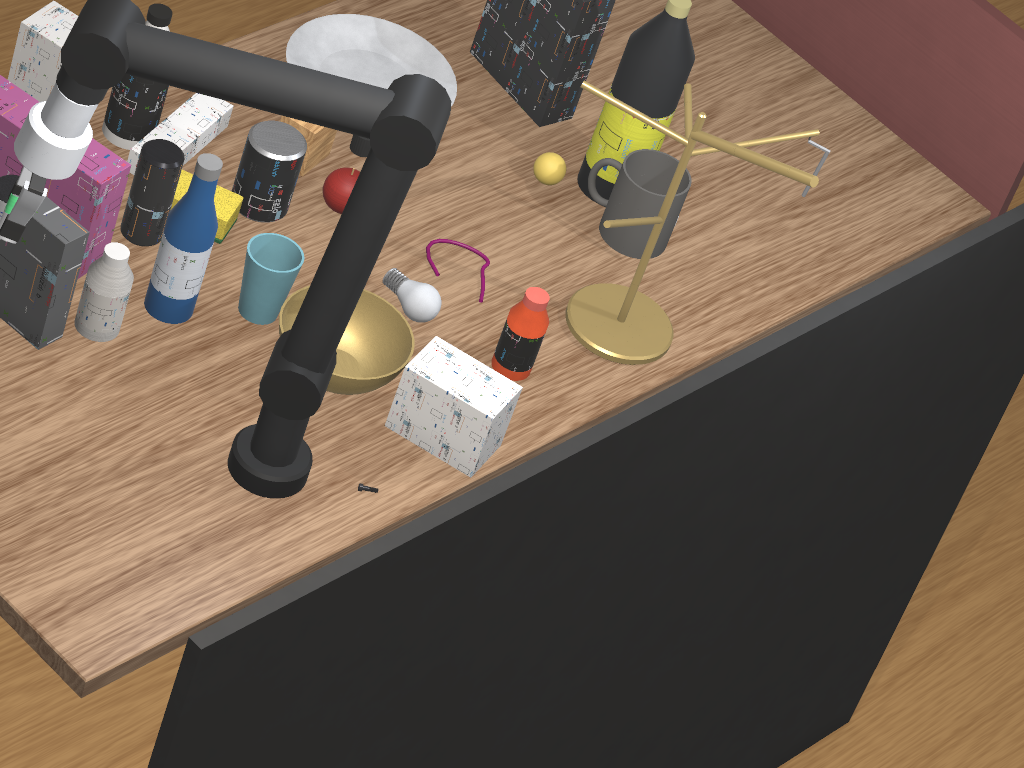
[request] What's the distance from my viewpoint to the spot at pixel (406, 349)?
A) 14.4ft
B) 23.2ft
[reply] A
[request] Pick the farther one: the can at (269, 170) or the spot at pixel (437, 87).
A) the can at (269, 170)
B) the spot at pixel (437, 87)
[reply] A
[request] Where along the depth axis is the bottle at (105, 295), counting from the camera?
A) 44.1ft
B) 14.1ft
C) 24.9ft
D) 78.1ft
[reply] B
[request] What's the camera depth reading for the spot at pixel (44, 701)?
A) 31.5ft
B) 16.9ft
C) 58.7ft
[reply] B
